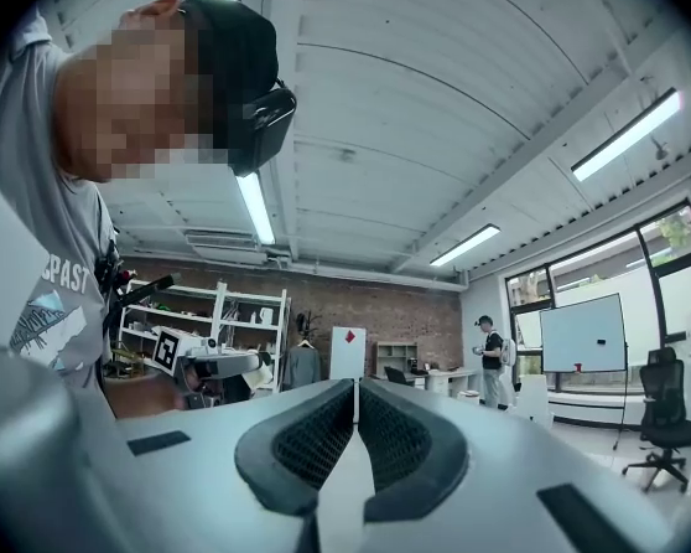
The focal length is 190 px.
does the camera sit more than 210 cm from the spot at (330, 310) yes
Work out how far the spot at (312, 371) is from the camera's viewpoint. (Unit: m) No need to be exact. 2.47 m
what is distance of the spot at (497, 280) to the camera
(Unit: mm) 2991 mm
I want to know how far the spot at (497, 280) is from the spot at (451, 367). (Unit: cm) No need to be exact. 197 cm
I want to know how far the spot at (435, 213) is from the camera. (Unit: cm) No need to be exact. 199 cm
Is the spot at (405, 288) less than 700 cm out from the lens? yes
